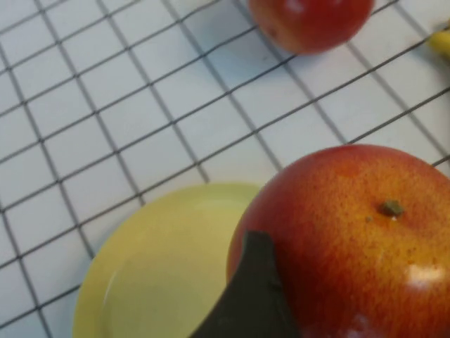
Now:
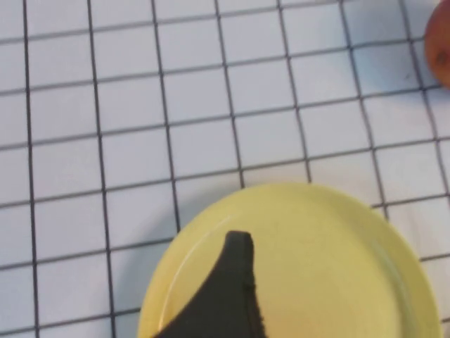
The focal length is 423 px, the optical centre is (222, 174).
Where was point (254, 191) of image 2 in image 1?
[146, 211]
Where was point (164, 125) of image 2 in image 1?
[56, 182]
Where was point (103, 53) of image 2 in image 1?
out of view
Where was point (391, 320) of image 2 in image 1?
hidden
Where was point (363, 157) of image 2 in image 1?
[249, 141]
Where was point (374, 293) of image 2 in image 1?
hidden
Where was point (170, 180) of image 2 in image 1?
[75, 227]
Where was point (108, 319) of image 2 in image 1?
out of view
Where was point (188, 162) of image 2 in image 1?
[87, 206]
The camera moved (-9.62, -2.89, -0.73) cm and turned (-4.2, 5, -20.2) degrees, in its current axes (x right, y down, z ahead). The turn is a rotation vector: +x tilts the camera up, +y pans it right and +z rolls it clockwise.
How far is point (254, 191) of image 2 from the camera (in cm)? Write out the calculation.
In image 1: (146, 211)
Lens distortion: small
With the camera's turn undone = (146, 211) rotated by (4.2, -5, 20.2) degrees = (105, 145)
Disparity in x = 105 - 254 = -149 px
Pixels from centre = 105 - 222 = -117 px
Depth = (focal length · move right - pixels from centre · move ahead) / disparity = (423 · (-9.62) - (-117) · (-0.73)) / (-149) = (-4069.26 - 85.41) / (-149) = -4154.67 / (-149) = 27.9 cm
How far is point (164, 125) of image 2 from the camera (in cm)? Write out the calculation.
In image 1: (56, 182)
Lens distortion: small
With the camera's turn undone = (56, 182) rotated by (4.2, -5, 20.2) degrees = (25, 84)
Disparity in x = 25 - 164 = -139 px
Pixels from centre = 25 - 222 = -197 px
Depth = (focal length · move right - pixels from centre · move ahead) / disparity = (423 · (-9.62) - (-197) · (-0.73)) / (-139) = (-4069.26 - 143.81) / (-139) = -4213.07 / (-139) = 30.3 cm
